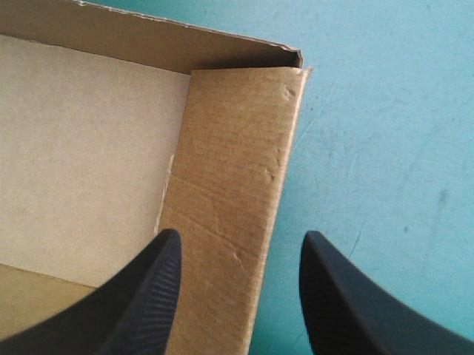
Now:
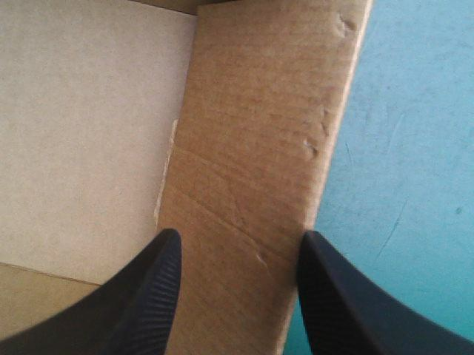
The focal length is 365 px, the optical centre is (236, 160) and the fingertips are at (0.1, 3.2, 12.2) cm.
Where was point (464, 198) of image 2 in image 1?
[410, 220]
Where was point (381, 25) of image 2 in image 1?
[336, 86]
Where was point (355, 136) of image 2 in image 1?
[322, 169]
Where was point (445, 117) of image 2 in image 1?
[390, 156]
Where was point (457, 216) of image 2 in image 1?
[405, 234]
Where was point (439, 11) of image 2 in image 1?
[379, 77]
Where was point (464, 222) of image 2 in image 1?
[411, 240]
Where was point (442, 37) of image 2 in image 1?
[383, 95]
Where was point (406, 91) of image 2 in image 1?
[359, 135]
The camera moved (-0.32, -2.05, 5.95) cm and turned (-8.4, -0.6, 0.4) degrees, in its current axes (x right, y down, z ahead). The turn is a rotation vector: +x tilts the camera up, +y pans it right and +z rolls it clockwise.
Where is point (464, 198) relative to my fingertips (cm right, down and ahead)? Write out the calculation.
Same point in image 1: (410, 220)
Lens distortion: small
Without the rotation = (410, 220) rotated by (8.4, 0.6, -0.4) degrees = (413, 165)
Shift in x = 413 − 464 = -51 px
Pixels from centre = 413 − 236 = 177 px
Depth = (focal length × move right − pixels from centre × move ahead) / shift = (365 × (-0.32) − 177 × 5.95) / (-51) = (-116.8 − 1053.15) / (-51) = -1169.95 / (-51) = 22.9 cm
Right of the camera = (x − centre x) × depth / focal length = (464 − 236) × 22.9 / 365 = 14.3 cm
Down from the camera = (y − centre y) × depth / focal length = (198 − 160) × 22.9 / 365 = 2.4 cm
From the fingertips = (right, down, depth) − fingertips = (14.3, 2.4, 22.9) − (0.1, 3.2, 12.2) = (14.2, -0.8, 10.7) cm
Between the fingers? no
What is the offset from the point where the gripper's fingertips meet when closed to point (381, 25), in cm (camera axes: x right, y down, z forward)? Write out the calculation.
Same point in image 1: (336, 86)
Lens distortion: small
Without the rotation = (336, 86) rotated by (8.4, 0.6, -0.4) degrees = (344, 27)
Shift in x = 344 − 381 = -37 px
Pixels from centre = 344 − 236 = 108 px
Depth = (focal length × move right − pixels from centre × move ahead) / shift = (365 × (-0.32) − 108 × 5.95) / (-37) = (-116.8 − 642.6) / (-37) = -759.4 / (-37) = 20.5 cm
Right of the camera ≈ 8.0 cm
Down from the camera ≈ -7.5 cm
From the fingertips = (right, down, depth) − fingertips = (8.0, -7.5, 20.5) − (0.1, 3.2, 12.2) = (7.9, -10.7, 8.3) cm
Between the fingers? no
